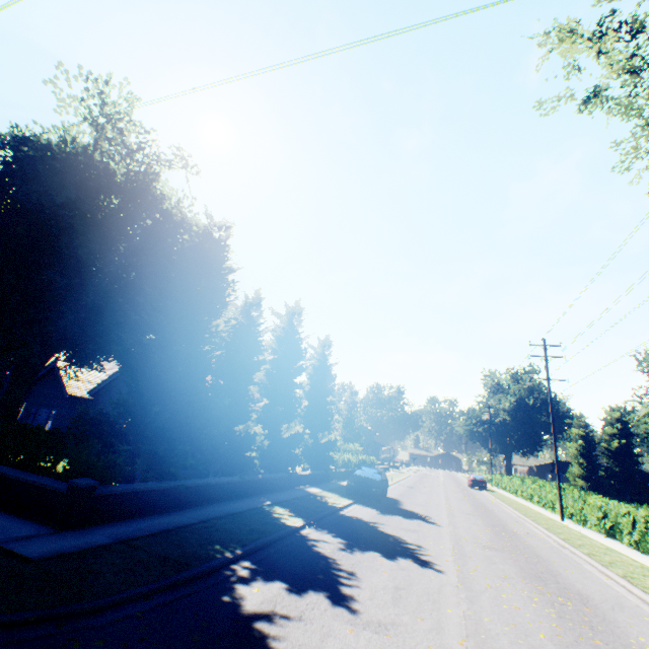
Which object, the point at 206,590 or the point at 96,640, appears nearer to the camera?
the point at 96,640

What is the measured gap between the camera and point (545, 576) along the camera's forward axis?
8734 millimetres

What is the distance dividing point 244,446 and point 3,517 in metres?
7.56

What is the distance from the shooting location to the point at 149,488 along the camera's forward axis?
28.9 feet

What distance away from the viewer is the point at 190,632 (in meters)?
4.14

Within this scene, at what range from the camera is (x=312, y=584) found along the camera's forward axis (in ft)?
20.1

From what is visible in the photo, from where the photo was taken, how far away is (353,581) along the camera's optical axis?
21.5 ft

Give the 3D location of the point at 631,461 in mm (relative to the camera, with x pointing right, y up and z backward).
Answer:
(42480, -19028, -44938)

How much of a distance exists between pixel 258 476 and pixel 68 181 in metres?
12.9

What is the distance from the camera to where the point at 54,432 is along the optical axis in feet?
31.1

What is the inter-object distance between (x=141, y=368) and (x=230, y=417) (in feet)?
17.0

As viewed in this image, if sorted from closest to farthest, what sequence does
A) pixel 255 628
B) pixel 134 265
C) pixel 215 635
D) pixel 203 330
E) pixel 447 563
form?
1. pixel 215 635
2. pixel 255 628
3. pixel 447 563
4. pixel 203 330
5. pixel 134 265

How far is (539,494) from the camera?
27578 mm

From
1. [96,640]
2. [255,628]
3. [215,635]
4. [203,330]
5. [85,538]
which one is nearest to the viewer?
[96,640]

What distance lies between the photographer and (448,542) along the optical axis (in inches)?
432

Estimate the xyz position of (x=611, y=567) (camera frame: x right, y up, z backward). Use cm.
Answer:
(916, -774, -1034)

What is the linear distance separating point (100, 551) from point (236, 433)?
9081 millimetres

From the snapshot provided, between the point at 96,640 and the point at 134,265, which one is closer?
the point at 96,640

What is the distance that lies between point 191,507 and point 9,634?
6876 mm

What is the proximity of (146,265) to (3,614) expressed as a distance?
12.3 metres

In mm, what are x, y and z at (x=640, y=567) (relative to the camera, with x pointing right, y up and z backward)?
(10617, -8163, -10906)

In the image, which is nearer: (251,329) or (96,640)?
(96,640)

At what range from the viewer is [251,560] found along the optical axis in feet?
22.7
